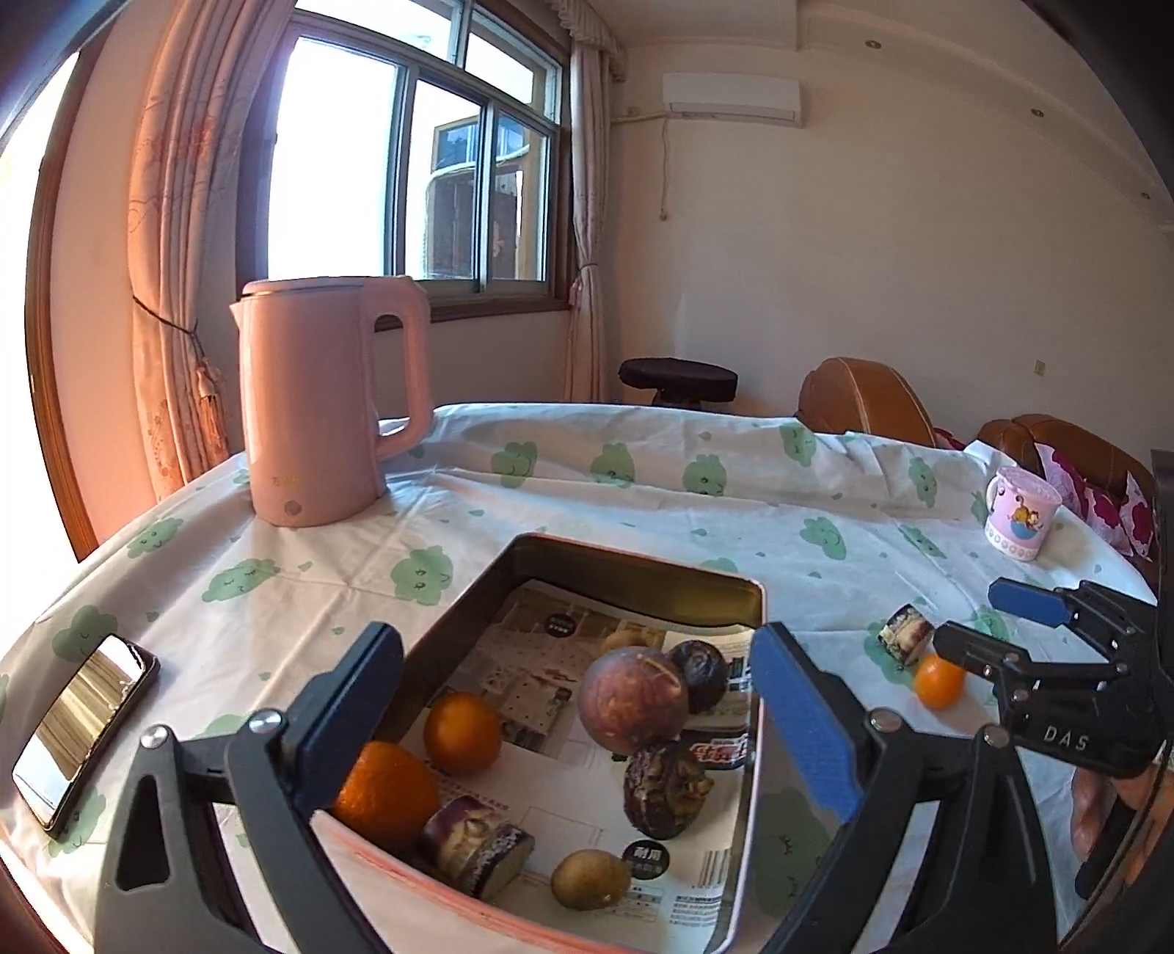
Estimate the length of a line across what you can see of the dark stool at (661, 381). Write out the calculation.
True span ~ 57.6 cm
Edge pixels: (618, 377), (737, 390)
Span in the image = sqrt((737 - 618)**2 + (390 - 377)**2) = 120 px
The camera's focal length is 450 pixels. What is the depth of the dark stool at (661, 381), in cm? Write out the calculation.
Distance from the camera = focal length * true span / span in the image = 450 * 57.6 / 120 = 216.0 cm
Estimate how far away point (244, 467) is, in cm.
40.0
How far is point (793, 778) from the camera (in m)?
0.160
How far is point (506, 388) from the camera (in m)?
1.927
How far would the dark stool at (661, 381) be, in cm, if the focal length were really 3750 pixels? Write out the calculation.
Distance from the camera = focal length * true span / span in the image = 3750 * 57.6 / 120 = 1800.0 cm
